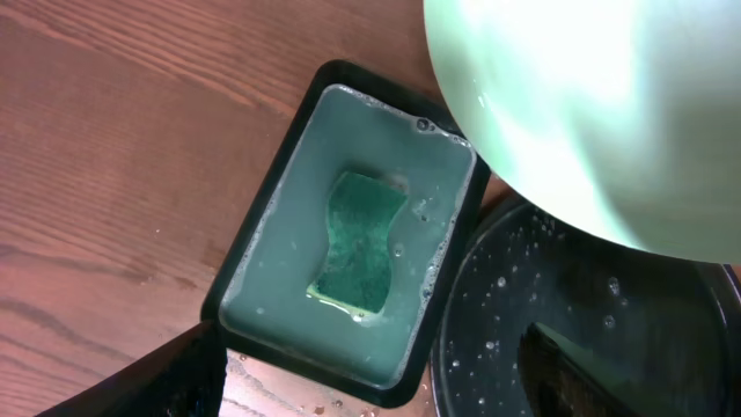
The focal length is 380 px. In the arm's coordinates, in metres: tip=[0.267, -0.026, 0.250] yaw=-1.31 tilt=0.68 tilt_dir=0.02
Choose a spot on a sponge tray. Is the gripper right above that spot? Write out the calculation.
Sponge tray: at (265, 220)
Going straight down, the gripper lands at: (318, 302)
Offset right in the picture ≈ -0.051 m
Offset up in the picture ≈ 0.073 m
Picture right, in the arm's axes = (cos(yaw), sin(yaw)) = (cos(-1.31), sin(-1.31)) = (0.258, -0.966)
Picture up, in the arm's axes = (-sin(yaw), cos(yaw)) = (0.966, 0.258)
Move = offset right × picture right + offset up × picture up = -0.051 × (0.258, -0.966) + 0.073 × (0.966, 0.258) = (0.057, 0.068) m
Goal = tip + move = (0.267, -0.026) + (0.057, 0.068) = (0.324, 0.042) m
Distance to move = √(0.057² + 0.068²) = 0.089 m
Lined up (within 0.02 m)? 0.089 ≥ 0.02, so no
